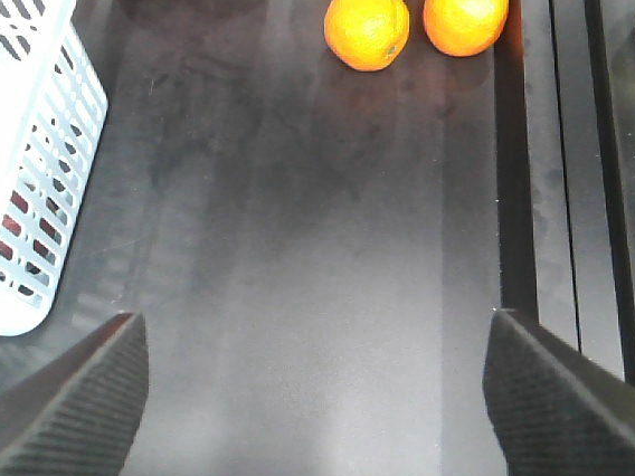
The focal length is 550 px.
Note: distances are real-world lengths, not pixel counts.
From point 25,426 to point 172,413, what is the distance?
35.4 cm

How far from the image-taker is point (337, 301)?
437 millimetres

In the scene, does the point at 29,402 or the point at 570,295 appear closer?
the point at 29,402

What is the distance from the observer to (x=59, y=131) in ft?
1.31

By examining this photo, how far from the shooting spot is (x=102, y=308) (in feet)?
1.42

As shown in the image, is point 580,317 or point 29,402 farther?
point 580,317

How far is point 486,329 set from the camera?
43.0 centimetres

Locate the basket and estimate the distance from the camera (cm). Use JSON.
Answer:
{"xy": [56, 131], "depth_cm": 39.4}

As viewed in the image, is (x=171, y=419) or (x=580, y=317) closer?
(x=580, y=317)

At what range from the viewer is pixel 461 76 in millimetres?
506

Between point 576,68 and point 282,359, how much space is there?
0.32 meters

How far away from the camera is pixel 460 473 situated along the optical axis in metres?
0.40

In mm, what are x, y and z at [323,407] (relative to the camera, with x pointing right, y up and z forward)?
(4, -122, 410)

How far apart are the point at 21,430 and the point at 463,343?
0.39m

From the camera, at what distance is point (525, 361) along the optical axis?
10.3 cm

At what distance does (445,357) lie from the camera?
16.66 inches

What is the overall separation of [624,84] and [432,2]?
0.627 ft

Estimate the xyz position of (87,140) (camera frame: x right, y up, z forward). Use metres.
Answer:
(-0.187, 0.080, 0.453)
